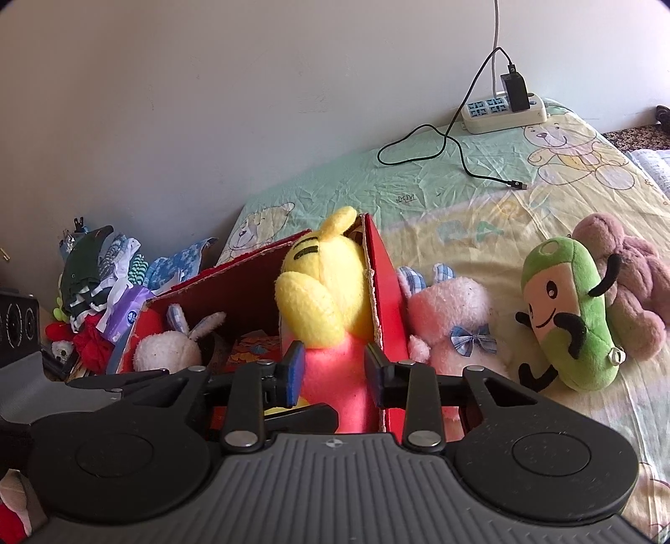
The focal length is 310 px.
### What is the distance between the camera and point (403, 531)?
3.2 centimeters

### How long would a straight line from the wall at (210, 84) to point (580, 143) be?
71.1 centimeters

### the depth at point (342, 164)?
64.1 centimeters

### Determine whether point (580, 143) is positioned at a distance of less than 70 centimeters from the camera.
yes

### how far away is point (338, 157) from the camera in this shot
65.8 centimeters

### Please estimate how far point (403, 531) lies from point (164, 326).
39.7 centimeters

